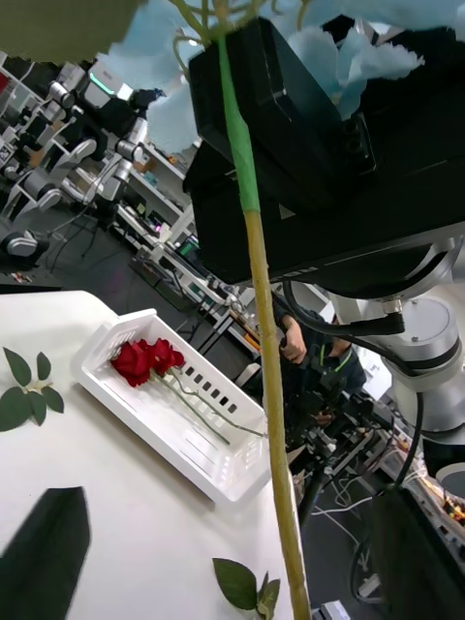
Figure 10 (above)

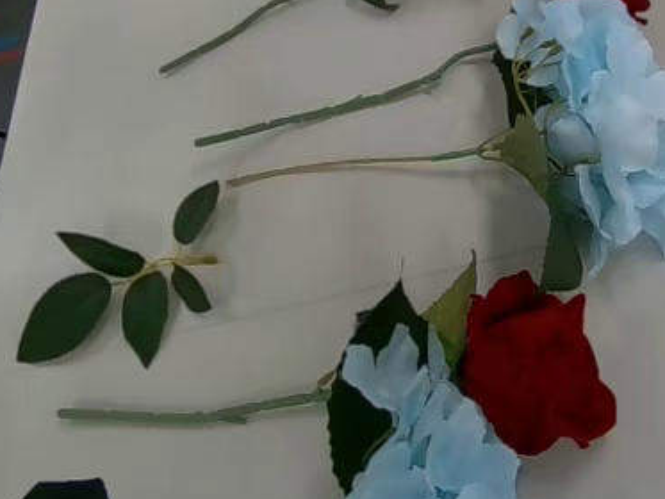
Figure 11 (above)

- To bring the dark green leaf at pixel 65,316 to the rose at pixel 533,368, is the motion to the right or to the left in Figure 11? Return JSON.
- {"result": "right"}
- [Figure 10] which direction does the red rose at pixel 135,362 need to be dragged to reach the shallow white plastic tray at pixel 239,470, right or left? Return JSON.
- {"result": "right"}
